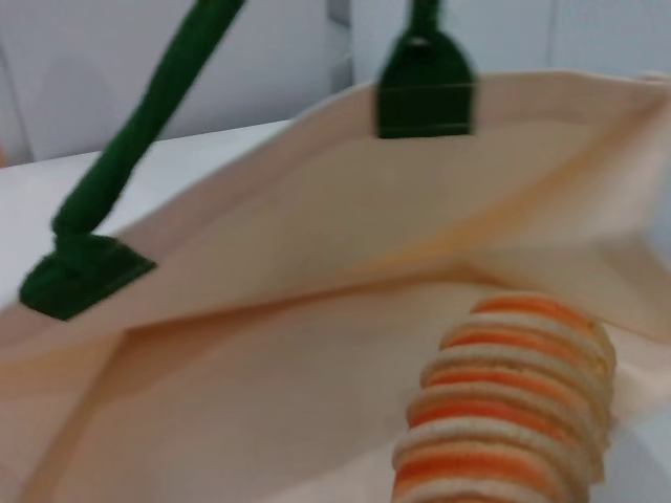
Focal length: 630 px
In this picture, how far from the camera is the spot at pixel (94, 105)?
Answer: roughly 69.7 cm
How long would a straight line from the spot at pixel (94, 105) to the spot at pixel (21, 130) be?
Answer: roughly 8.0 cm
How long would a straight line from the spot at pixel (40, 106) to the spot at pixel (58, 53) be?
Answer: roughly 5.9 cm
